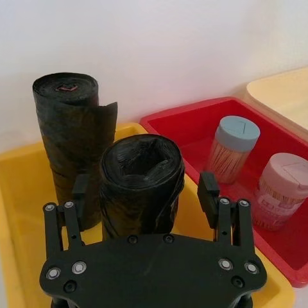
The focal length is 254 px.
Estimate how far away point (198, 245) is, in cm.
11.5
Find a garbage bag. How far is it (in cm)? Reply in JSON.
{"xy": [141, 186], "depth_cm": 11.7}
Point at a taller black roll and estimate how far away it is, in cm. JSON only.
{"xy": [70, 128], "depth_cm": 18.0}
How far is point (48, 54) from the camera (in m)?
0.25
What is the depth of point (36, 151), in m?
0.28
